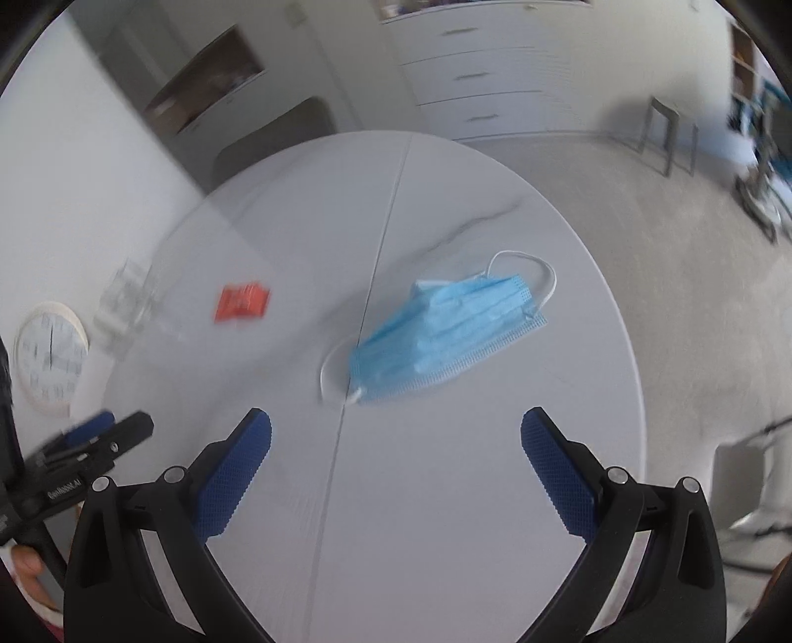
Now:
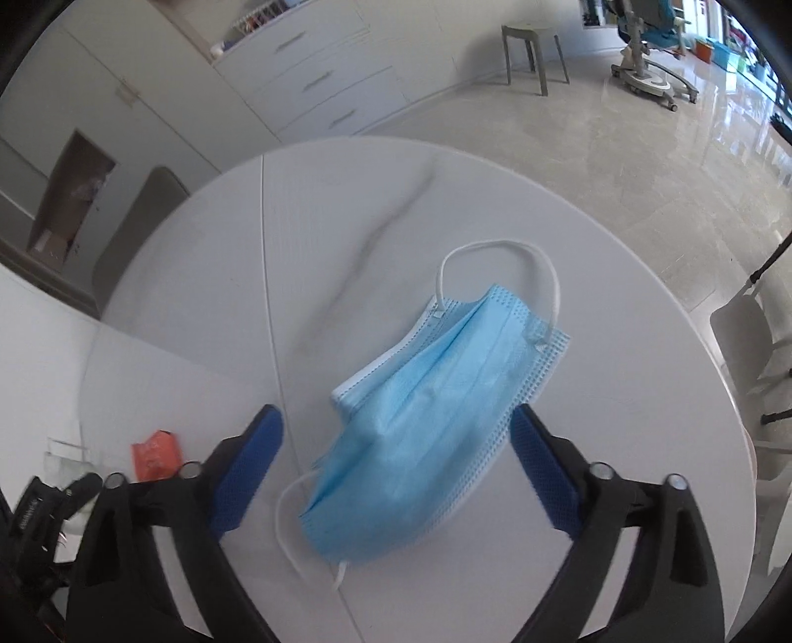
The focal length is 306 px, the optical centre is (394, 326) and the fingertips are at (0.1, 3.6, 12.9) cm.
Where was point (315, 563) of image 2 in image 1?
[337, 392]
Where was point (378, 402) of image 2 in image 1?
[435, 292]
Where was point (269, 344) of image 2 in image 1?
[375, 257]
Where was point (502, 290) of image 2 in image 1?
[520, 278]
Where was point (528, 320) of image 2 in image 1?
[528, 301]
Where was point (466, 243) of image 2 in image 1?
[517, 250]
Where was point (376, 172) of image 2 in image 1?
[487, 186]
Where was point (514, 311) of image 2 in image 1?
[521, 292]
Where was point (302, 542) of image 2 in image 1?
[338, 374]
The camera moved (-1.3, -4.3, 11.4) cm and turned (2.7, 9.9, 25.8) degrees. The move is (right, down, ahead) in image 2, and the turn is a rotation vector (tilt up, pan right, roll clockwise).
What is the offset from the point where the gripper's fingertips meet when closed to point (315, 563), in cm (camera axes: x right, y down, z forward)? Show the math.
In image 1: (337, 392)
Lens distortion: too large to triangulate
Depth ≈ 13.6 cm
Right of the camera ≈ -4.7 cm
Down from the camera ≈ 14.0 cm
From the fingertips = (right, down, depth) - fingertips = (-4.7, 14.0, 13.6) - (0.1, 3.6, 12.9) = (-4.8, 10.4, 0.7) cm
Is that point where the fingertips would close? no
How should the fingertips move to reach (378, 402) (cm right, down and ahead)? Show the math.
In image 1: (435, 292)
Lens distortion: small
Corrected for the turn = (435, 292) rotated by (-2.7, -9.9, -25.8) degrees = (368, 304)
Parallax in y = 304 - 402 = -98 px
Pixels from centre = 304 - 326 = -22 px
Depth = (focal length * move down - pixels from centre * move ahead) / parallax = (306 * (-4.3) - (-22) * 11.4) / (-98) = (-1315.8 - (-250.8)) / (-98) = -1065 / (-98) = 10.9 cm
Right of the camera = (x - centre x) * depth / focal length = (378 - 394) * 10.9 / 306 = -0.6 cm
Down from the camera = (y - centre y) * depth / focal length = (402 - 326) * 10.9 / 306 = 2.7 cm
From the fingertips = (right, down, depth) - fingertips = (-0.6, 2.7, 10.9) - (0.1, 3.6, 12.9) = (-0.7, -0.9, -2.0) cm
Is that point where the fingertips would close? maybe
